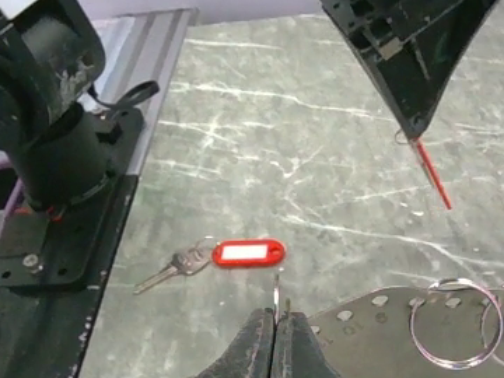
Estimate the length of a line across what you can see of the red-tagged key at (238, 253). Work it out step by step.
Actual span ≈ 4.8 cm
Edge pixels: (213, 253), (284, 253)
Span in the image = 284 - 213 = 71 px
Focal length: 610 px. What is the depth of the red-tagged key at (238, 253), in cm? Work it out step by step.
Distance from the camera = focal length × actual span / span in the image = 610 × 4.8 / 71 = 41.2 cm
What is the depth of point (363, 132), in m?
0.488
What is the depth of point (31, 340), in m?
0.377
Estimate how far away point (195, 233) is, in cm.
43.0
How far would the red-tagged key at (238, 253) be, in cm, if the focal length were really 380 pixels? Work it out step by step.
Distance from the camera = focal length × actual span / span in the image = 380 × 4.8 / 71 = 25.7 cm
